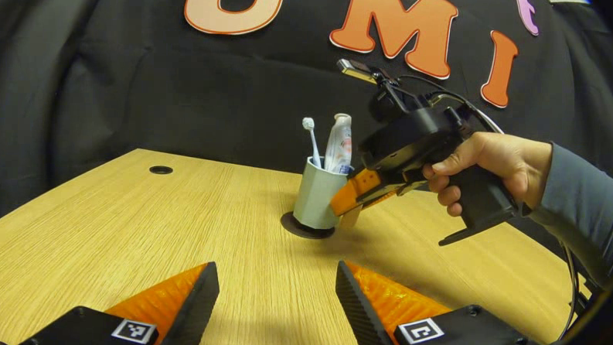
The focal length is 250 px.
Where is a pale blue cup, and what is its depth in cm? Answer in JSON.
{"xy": [315, 194], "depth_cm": 34.5}
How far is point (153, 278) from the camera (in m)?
0.215
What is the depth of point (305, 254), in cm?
31.5
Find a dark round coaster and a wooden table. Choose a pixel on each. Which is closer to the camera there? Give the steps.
Dark round coaster: pixel (308, 232), depth ≈ 37.6 cm
Wooden table: pixel (131, 231), depth ≈ 28.4 cm
Compare the depths: 28.4 < 37.6
Closer: wooden table
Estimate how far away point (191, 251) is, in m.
0.279
